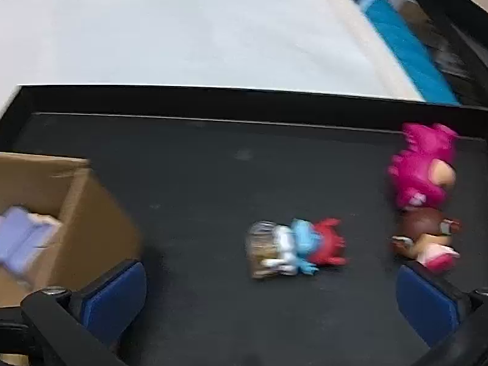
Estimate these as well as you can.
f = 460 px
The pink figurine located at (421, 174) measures 1.7 inches across.
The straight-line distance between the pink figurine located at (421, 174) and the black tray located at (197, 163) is 6.4 inches.
